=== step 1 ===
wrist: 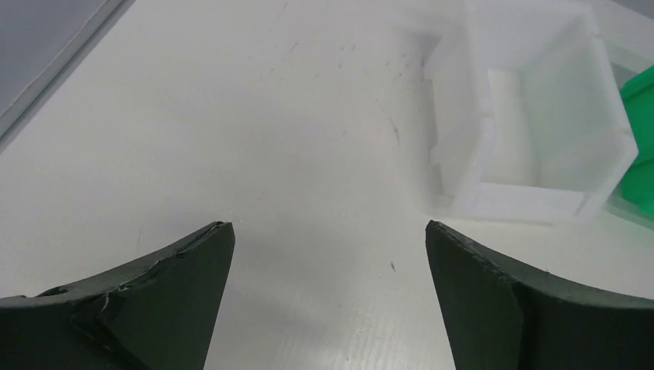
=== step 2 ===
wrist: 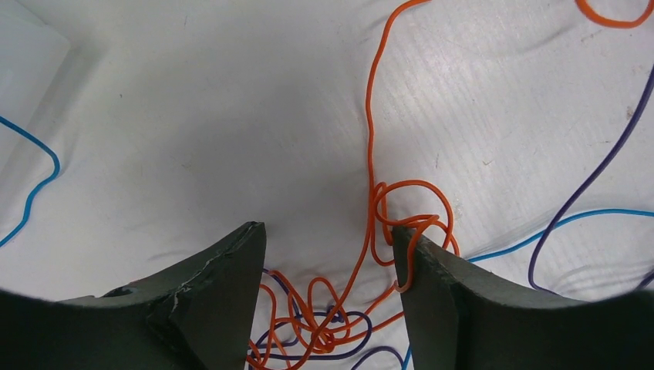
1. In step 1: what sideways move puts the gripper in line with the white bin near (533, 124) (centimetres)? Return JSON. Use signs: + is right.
{"right_cm": 20.2}
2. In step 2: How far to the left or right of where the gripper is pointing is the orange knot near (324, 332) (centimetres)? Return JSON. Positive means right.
{"right_cm": -0.2}
